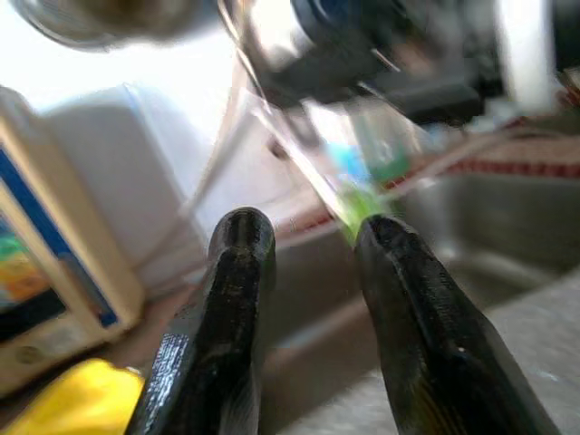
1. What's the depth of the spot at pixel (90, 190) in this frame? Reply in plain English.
511 mm, roughly.
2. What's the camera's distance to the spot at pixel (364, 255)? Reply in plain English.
Depth: 93 mm.
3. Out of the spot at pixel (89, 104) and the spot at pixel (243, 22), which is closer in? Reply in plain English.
Pretty sure it's the spot at pixel (243, 22).
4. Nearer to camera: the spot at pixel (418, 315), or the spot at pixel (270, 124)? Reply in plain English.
The spot at pixel (418, 315).
